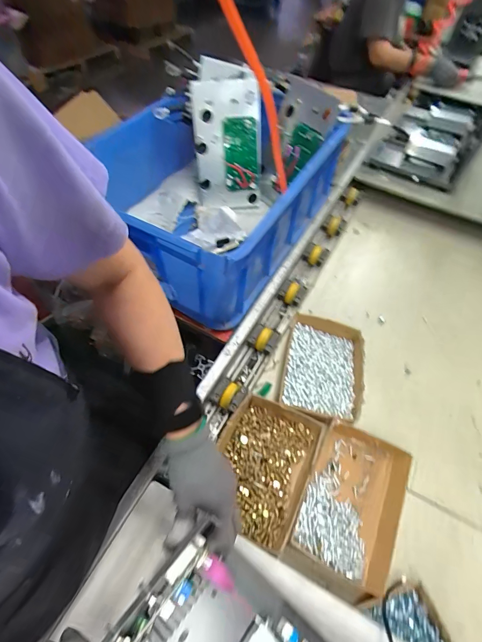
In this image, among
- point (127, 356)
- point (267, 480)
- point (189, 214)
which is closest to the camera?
point (127, 356)

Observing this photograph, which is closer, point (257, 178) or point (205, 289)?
point (205, 289)

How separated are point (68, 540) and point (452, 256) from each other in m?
1.029

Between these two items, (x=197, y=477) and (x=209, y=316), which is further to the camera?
(x=209, y=316)

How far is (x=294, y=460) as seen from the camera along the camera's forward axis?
1.963 feet

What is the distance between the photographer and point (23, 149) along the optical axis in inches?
7.74

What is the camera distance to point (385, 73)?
5.220 feet

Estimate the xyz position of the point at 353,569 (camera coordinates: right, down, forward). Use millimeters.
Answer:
(165, 366, 506)

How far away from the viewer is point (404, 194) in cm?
102.8

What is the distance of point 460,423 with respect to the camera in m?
0.657

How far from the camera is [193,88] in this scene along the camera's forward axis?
773 millimetres

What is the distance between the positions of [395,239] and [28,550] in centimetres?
105.0

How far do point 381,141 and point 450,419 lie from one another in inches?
36.33

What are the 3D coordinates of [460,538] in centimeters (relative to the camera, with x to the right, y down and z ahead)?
(35.2, 35.0, 55.3)

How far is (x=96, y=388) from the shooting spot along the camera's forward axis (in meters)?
0.408

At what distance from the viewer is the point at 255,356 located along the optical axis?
2.332 feet

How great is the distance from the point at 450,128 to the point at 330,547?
1.326m

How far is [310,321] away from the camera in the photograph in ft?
2.483

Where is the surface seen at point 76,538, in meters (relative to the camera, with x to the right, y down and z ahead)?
(-0.171, 0.226, 0.357)

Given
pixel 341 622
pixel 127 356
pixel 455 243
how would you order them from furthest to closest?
pixel 455 243 > pixel 341 622 > pixel 127 356

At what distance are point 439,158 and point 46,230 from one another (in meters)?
1.160

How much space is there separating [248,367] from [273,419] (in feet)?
0.381
